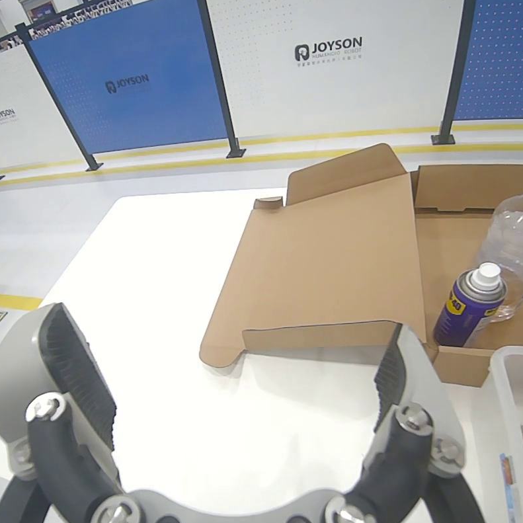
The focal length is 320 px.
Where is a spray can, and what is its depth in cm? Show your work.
Position in the image: (479, 290)
Edges: (449, 293), (490, 318)
Size in the image = sqrt((490 - 449)^2 + (318 - 293)^2) = 48 px
Real size: about 4.3 cm
Depth = focal length * real size / size in the image = 320 * 4.3 / 48 = 28.7 cm
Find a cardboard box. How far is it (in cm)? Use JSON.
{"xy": [367, 244], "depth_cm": 41.9}
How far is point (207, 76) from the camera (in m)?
2.180
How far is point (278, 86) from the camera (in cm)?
211.6
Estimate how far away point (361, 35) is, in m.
1.770
